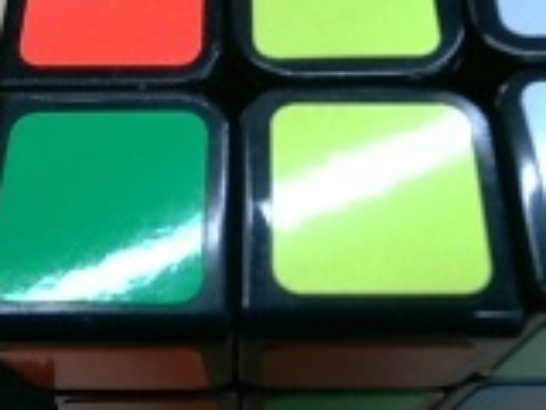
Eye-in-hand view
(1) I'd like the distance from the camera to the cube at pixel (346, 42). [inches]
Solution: Approx. 2.7 in.
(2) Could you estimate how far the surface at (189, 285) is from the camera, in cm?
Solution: Approx. 5.9 cm.
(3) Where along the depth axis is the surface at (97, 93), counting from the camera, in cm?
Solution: Approx. 6.6 cm.
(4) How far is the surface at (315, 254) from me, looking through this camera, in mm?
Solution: Approx. 60 mm.
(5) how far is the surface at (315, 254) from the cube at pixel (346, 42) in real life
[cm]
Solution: Approx. 2.1 cm.
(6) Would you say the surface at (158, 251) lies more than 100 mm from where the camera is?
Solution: No.
